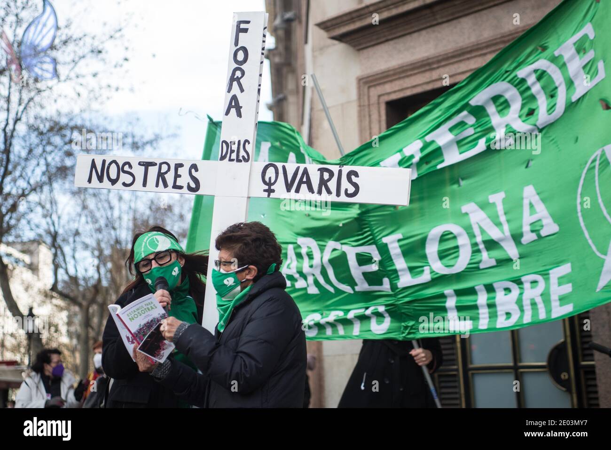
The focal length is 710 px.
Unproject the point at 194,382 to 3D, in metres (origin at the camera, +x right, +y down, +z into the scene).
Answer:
(-0.57, 0.81, 3.65)

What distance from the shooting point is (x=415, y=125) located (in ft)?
18.0

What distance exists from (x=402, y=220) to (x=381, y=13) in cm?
407

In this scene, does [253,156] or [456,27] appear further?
[456,27]

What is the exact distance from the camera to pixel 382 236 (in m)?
5.60

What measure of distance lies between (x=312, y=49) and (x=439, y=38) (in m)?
2.21

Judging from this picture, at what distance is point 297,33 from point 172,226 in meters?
10.9

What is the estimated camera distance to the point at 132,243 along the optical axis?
13.2 ft

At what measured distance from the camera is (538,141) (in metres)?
4.93

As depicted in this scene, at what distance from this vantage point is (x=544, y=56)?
4.95m

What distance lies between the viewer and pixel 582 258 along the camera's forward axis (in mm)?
4535

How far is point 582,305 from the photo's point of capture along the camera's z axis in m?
4.42

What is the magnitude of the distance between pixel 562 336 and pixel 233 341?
481cm

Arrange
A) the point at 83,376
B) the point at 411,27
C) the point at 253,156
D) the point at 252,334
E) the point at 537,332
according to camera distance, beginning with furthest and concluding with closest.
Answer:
the point at 83,376
the point at 411,27
the point at 537,332
the point at 253,156
the point at 252,334

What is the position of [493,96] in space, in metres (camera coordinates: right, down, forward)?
(1.38, -0.94, 5.18)

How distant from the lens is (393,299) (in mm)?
5449

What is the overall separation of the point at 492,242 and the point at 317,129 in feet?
16.1

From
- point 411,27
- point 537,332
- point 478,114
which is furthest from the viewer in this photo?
point 411,27

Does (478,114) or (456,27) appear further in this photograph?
(456,27)

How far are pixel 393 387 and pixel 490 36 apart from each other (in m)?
4.25

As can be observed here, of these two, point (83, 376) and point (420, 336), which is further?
point (83, 376)

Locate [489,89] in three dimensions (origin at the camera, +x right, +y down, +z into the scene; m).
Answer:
(1.35, -0.99, 5.19)

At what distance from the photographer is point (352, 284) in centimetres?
570
